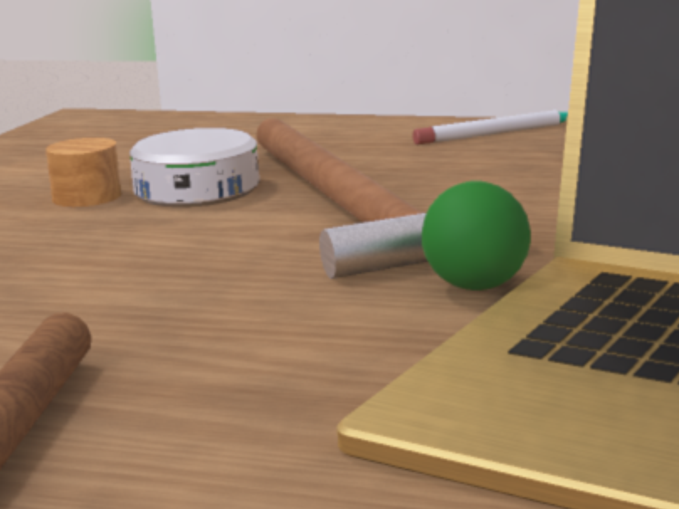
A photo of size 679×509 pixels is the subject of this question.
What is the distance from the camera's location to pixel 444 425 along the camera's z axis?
480mm

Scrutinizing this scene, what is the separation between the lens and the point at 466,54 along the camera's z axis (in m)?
1.239

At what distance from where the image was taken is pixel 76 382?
1.871 ft

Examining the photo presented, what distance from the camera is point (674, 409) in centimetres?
48.0

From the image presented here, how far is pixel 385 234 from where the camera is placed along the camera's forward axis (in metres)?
0.675

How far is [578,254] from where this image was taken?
64.9 centimetres
